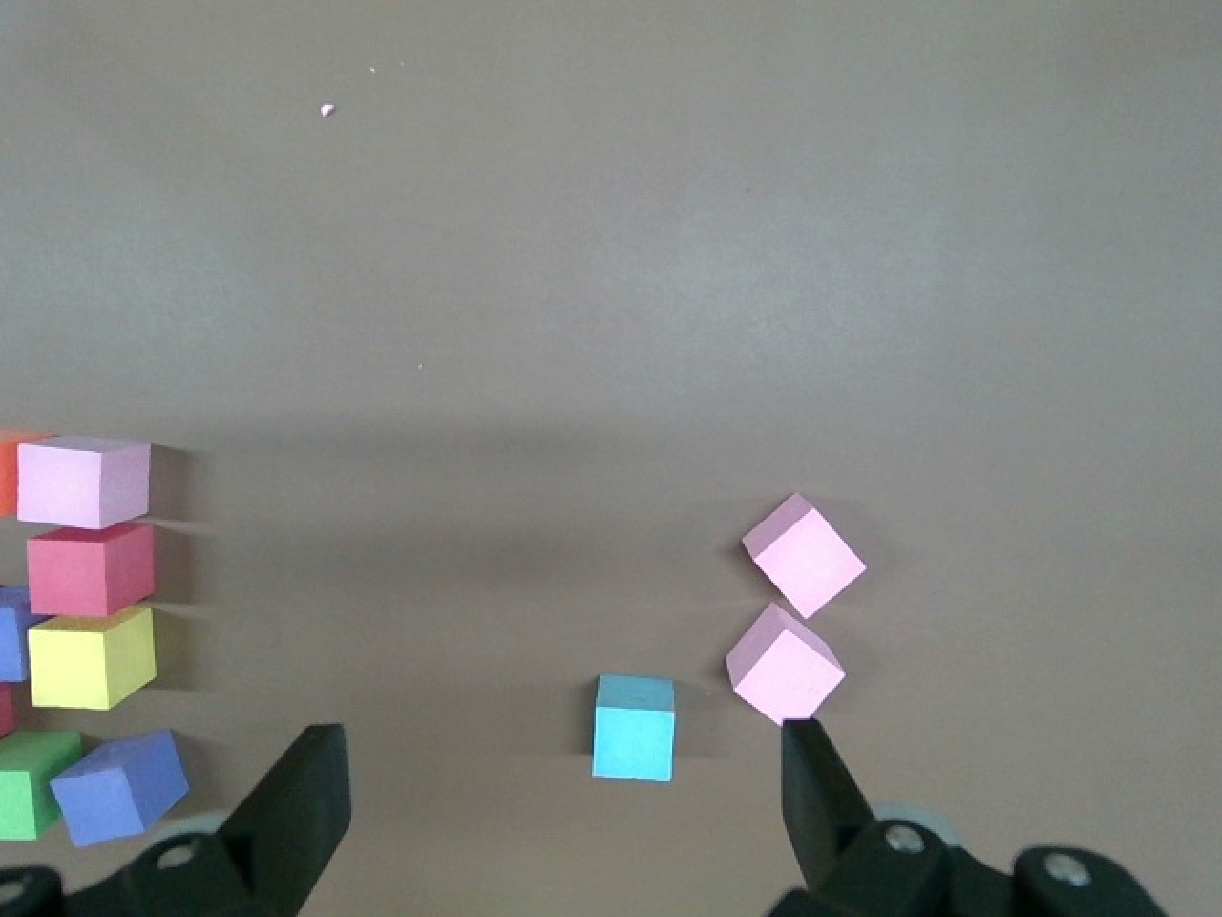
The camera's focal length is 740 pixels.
Measured from the camera, the pink block at (795, 545) is 53.9cm away.
Looking through the camera, the purple block at (83, 482) is about 54.4cm away.
The z-distance from the camera to the red block at (86, 574) is 55.5cm.
